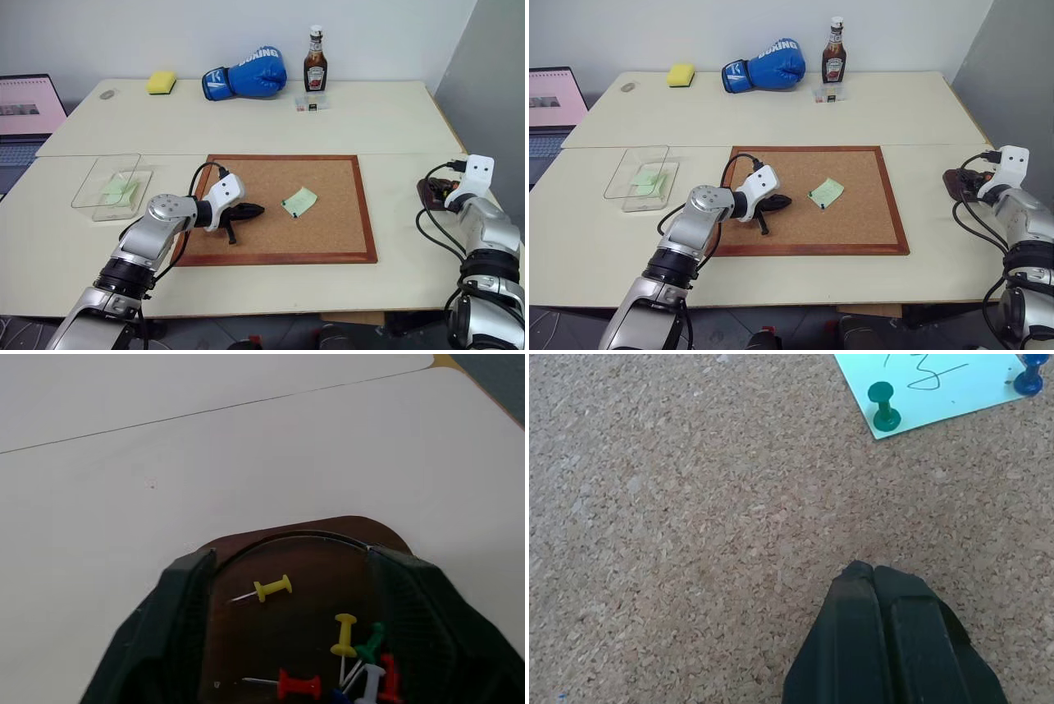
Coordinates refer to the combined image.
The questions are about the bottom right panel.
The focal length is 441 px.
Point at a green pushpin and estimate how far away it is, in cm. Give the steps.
Pixel: (884, 406)
Endpoints: (879, 383), (889, 431)
Size in pixels = √((889 − 879)² + (431 − 383)²) = 49 px
Actual size ≈ 1.4 cm
Distance = focal length × actual size ÷ size in pixels = 441 × 1.4 ÷ 49 = 12.6 cm
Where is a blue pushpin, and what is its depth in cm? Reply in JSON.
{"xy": [1029, 371], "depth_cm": 12.1}
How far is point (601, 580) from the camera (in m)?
0.116
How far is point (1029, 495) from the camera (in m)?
0.111
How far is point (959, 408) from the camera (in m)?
0.126
